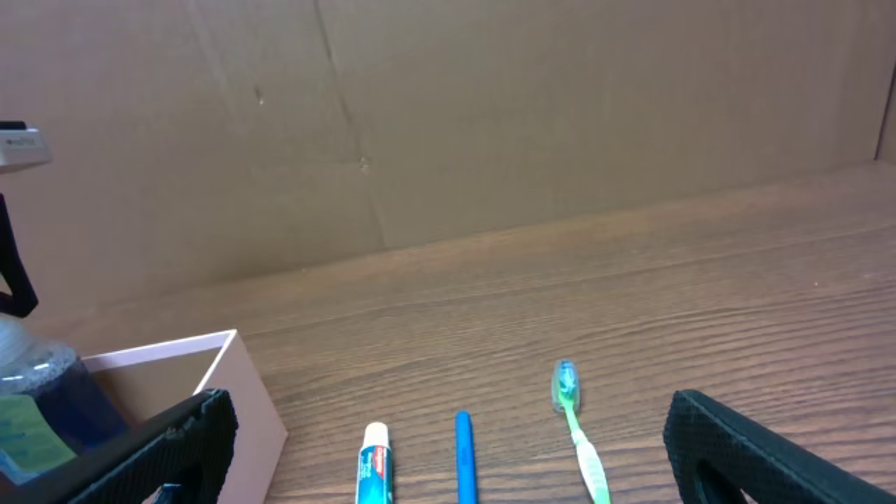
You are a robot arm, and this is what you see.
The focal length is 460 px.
sideways move to the toothpaste tube ... 46 millimeters to the left
jaw alignment to the bottle seen at column 60, row 419 ... 254 millimeters to the left, 154 millimeters down
lateral move to align with the blue stick ... 12 millimeters to the right
fingertip-to-green toothbrush distance ... 253 millimeters
TCP vertical move in camera frame for the toothpaste tube ... down
the toothpaste tube approach depth from the gripper tips ... 141 millimeters
the bottle seen at column 60, row 419 approach depth from the gripper tips ... 151 millimeters
